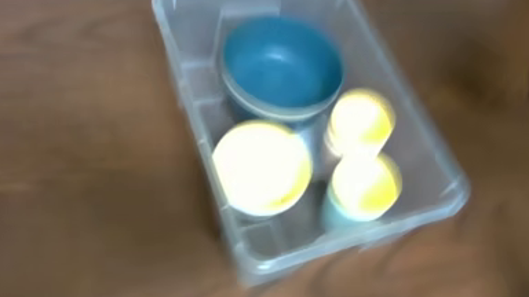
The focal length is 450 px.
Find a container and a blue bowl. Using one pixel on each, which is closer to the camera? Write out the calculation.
Container: pixel (203, 10), depth ≈ 59.3 cm
Blue bowl: pixel (283, 59), depth ≈ 66.5 cm
Depths: 59.3 < 66.5
Closer: container
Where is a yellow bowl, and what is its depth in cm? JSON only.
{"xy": [261, 153], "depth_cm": 57.7}
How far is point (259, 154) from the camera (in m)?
0.576
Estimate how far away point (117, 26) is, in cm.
68.8
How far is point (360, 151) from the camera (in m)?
0.535
